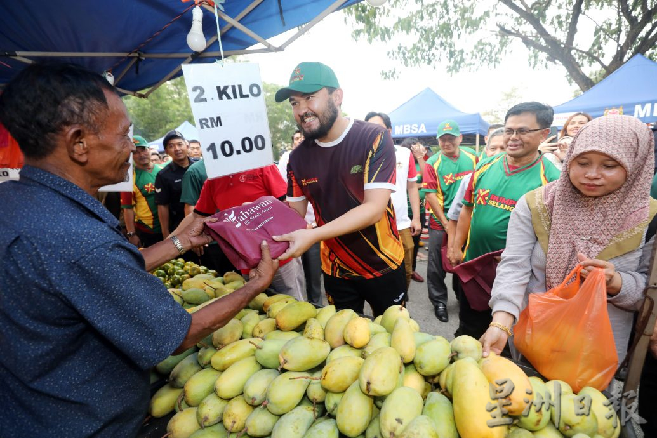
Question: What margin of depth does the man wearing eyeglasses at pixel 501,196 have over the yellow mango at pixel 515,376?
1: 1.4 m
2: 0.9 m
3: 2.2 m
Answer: 2

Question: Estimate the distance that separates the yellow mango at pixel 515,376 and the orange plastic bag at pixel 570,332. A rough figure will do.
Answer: 0.3 m

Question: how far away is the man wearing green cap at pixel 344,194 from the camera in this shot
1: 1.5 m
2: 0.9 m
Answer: 1

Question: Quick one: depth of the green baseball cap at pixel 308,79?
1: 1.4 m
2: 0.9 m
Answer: 1

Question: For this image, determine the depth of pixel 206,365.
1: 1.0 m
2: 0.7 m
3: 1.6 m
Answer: 1

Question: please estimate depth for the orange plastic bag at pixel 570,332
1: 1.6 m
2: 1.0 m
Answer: 2

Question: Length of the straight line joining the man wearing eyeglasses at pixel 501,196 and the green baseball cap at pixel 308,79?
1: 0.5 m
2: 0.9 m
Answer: 2

